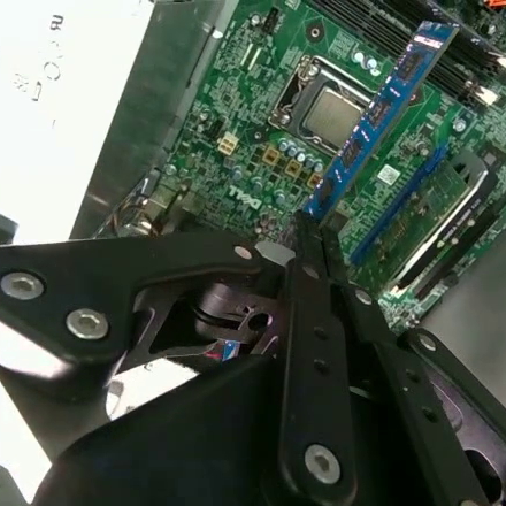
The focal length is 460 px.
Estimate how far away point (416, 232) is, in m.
0.285
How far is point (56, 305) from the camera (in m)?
0.074
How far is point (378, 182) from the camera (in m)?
0.332
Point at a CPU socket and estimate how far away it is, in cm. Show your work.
Location: (321, 104)
Endpoints: (302, 138), (341, 70)
Span in pixels = sqrt((341 - 302)^2 + (138 - 70)^2) = 78 px
True span ≈ 4.9 cm
Depth = focal length * true span / span in pixels = 460 * 4.9 / 78 = 28.9 cm
